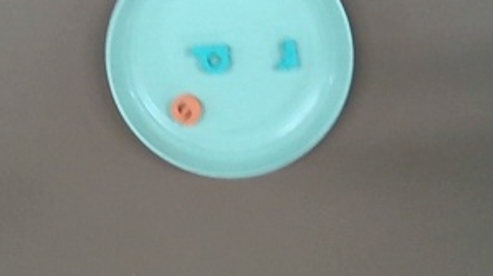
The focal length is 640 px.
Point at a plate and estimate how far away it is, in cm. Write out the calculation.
Location: (229, 38)
Edges: (106, 55), (353, 55)
Size in the image = 353 - 106 = 247 px
True size ≈ 19.9 cm
Depth = focal length × true size / size in the image = 640 × 19.9 / 247 = 51.6 cm
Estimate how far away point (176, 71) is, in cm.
54.2
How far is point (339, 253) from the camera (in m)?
0.57
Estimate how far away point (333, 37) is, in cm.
51.7
